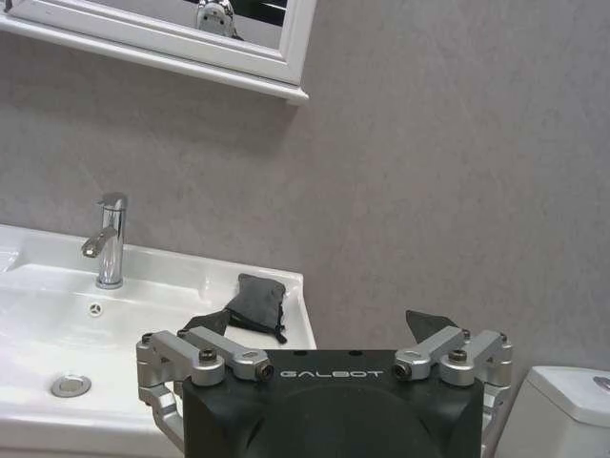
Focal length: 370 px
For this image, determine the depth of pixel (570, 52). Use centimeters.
around 81.3 centimeters
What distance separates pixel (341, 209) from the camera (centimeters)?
around 84.9 centimeters
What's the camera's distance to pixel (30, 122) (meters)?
around 0.729 meters
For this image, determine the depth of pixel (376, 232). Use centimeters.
around 87.2 centimeters
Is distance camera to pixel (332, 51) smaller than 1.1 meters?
yes
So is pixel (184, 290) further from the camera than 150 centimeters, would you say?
no
